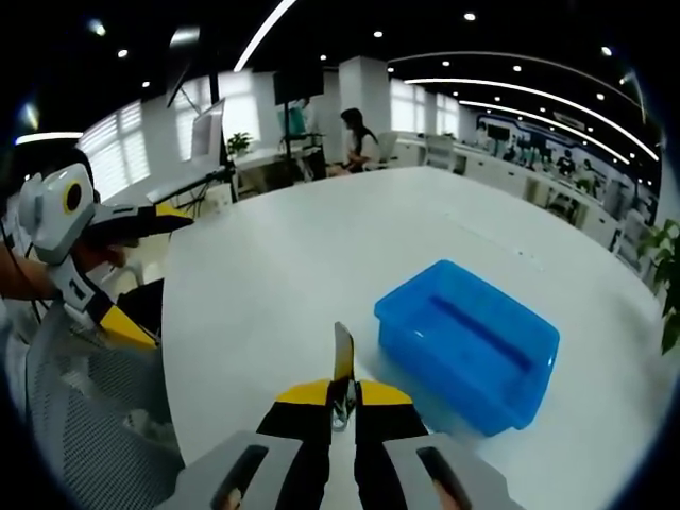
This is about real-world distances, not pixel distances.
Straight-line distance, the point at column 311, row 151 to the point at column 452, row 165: 1689 mm.
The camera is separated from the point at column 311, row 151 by 1999 mm.
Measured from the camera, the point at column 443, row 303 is 252 mm away.
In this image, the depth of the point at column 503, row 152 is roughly 3561 mm.
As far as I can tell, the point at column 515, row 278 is 291 mm from the camera.
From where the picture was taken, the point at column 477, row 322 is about 221 mm away.
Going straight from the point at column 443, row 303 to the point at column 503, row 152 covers 5503 mm.
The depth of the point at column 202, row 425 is 140 mm.
